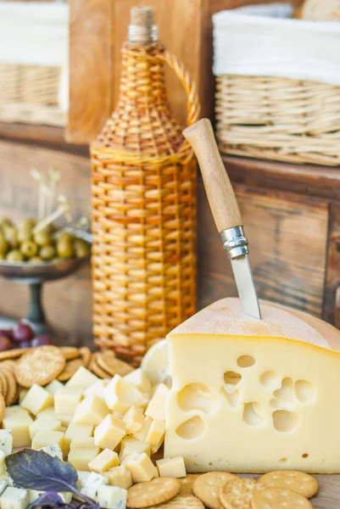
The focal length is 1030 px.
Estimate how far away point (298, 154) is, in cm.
88.9
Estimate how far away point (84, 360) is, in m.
0.92
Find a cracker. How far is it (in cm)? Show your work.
Location: (291, 482)
Edges: (260, 477), (318, 486)
Apparent span = √((318 - 260)² + (486 - 477)²) = 59 px
Real span ≈ 4.3 cm
Depth = focal length · real span / apparent span = 1030 · 4.3 / 59 = 75.1 cm
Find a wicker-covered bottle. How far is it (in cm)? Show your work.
Location: (144, 204)
Edges: (136, 364), (149, 10)
Apparent span = √((149 - 136)² + (364 - 10)²) = 354 px
Real span ≈ 31.1 cm
Depth = focal length · real span / apparent span = 1030 · 31.1 / 354 = 90.5 cm
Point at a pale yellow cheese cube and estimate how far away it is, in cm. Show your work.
Location: (91, 411)
Edges: (73, 419), (105, 405)
Apparent span = √((105 - 73)² + (419 - 405)²) = 35 px
Real span ≈ 2.8 cm
Depth = focal length · real span / apparent span = 1030 · 2.8 / 35 = 82.4 cm
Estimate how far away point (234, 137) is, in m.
0.92
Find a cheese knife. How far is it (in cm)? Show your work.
Location: (224, 210)
Edges: (198, 120), (256, 317)
Apparent span = √((256 - 198)² + (317 - 120)²) = 205 px
Real span ≈ 16.0 cm
Depth = focal length · real span / apparent span = 1030 · 16.0 / 205 = 80.4 cm
